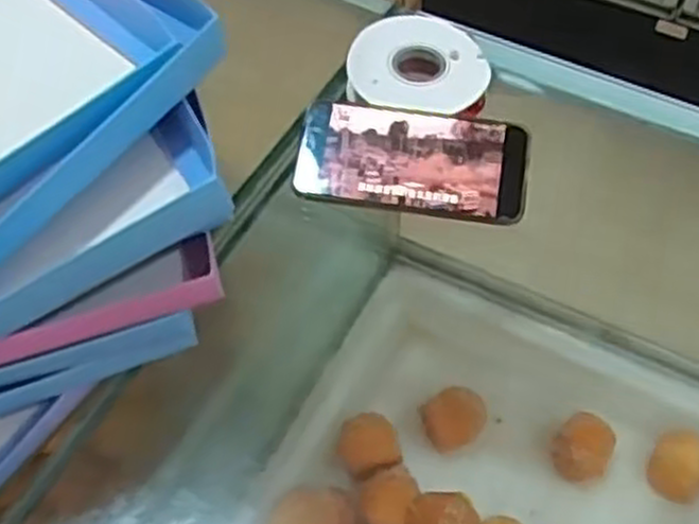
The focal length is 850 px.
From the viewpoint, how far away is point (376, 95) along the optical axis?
62.4cm

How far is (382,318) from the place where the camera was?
877 mm

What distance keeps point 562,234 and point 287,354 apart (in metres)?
1.045

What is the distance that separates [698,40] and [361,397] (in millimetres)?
1328

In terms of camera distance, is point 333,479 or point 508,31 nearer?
point 333,479

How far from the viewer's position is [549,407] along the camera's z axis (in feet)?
2.816

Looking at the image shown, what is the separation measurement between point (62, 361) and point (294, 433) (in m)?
0.448

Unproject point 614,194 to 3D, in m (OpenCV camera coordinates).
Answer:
(0.543, -0.137, 1.695)

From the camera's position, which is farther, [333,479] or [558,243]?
[558,243]

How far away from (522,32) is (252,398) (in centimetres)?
142.6

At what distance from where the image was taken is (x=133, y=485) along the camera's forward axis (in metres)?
0.750

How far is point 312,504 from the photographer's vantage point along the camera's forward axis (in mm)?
724

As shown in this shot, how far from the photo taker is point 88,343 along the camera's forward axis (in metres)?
0.451

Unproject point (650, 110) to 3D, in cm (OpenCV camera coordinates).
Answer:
(23.7, -11.9, 64.8)

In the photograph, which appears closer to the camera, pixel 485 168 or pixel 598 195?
pixel 485 168

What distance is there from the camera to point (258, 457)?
33.01 inches

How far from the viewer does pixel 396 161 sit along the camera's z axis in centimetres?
59.2

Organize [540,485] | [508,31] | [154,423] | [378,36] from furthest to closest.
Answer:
[508,31] → [540,485] → [154,423] → [378,36]

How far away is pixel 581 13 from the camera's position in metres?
1.876

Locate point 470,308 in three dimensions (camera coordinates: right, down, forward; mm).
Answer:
(126, 48, 875)

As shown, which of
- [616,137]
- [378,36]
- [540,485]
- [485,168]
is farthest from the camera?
[616,137]

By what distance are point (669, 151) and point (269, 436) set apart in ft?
3.768

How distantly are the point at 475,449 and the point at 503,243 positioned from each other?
95.3cm
